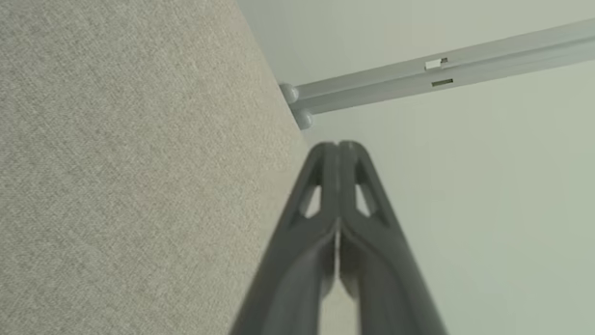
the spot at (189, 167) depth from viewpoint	29.4 centimetres
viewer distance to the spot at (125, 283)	23.6 centimetres
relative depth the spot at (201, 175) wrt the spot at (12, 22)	10.6 centimetres
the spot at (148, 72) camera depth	27.2 centimetres
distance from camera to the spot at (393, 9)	64.3 centimetres
